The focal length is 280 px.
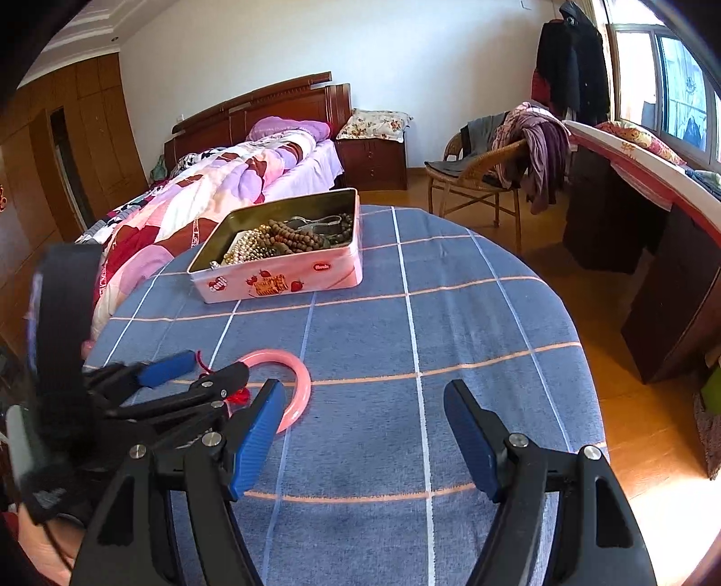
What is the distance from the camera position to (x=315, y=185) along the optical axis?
1482 millimetres

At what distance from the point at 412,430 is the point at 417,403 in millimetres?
21

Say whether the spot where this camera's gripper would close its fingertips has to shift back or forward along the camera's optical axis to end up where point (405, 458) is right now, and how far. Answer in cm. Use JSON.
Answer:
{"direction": "forward", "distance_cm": 2.0}

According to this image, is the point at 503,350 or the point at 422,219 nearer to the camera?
the point at 503,350

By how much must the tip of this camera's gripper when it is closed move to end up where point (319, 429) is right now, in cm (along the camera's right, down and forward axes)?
(-3.1, 4.4, 4.4)

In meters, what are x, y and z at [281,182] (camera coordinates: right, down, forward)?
(-0.379, -0.586, 1.140)

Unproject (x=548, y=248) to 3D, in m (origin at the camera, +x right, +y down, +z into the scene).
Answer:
(1.055, -0.355, 1.300)

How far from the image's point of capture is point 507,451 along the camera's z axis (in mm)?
67

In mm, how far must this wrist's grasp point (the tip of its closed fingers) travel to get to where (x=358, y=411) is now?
61

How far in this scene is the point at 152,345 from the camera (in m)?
0.252

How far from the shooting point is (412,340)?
220mm

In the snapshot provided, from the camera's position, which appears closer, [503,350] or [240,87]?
[503,350]

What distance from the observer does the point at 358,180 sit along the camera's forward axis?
2.007 metres

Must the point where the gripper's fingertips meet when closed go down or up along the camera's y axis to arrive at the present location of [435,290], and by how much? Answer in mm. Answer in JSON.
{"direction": "up", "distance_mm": 55}

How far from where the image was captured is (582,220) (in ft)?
3.517

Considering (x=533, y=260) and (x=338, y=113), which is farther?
(x=338, y=113)

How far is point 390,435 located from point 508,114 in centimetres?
120.7

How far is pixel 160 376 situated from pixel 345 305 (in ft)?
0.575

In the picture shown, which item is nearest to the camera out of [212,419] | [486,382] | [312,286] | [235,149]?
[212,419]

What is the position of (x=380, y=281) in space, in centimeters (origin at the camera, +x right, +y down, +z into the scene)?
(1.7, -2.9, 27.9)

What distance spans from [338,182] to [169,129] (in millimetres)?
2189

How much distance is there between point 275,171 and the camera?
3.651 ft

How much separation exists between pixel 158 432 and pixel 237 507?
8.6 cm

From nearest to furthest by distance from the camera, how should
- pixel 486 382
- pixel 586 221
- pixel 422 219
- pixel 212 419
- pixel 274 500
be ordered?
pixel 212 419
pixel 274 500
pixel 486 382
pixel 422 219
pixel 586 221

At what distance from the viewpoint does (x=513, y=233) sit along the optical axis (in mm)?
1403

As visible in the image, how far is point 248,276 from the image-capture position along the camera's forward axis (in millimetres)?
269

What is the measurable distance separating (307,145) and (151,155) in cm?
245.8
